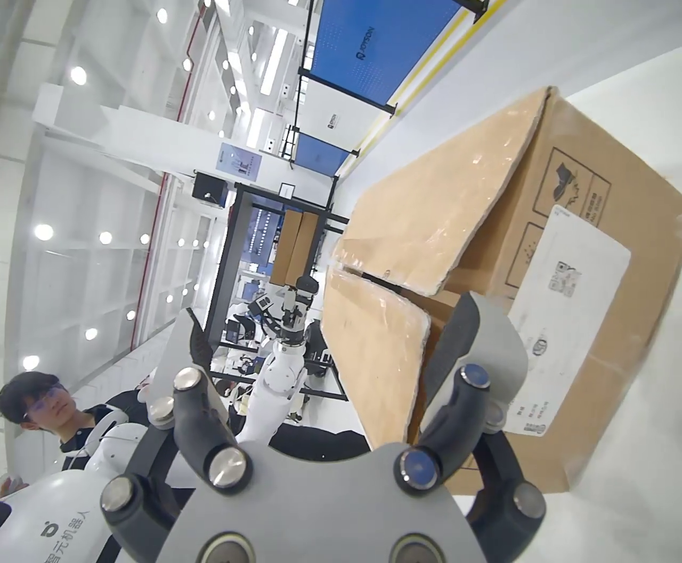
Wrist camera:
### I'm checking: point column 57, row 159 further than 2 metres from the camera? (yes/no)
yes

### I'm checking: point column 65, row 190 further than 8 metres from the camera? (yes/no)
no

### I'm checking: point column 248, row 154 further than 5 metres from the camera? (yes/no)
no

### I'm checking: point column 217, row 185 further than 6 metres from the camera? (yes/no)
no

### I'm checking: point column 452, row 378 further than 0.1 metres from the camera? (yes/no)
no

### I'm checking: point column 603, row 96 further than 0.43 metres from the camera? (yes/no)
no

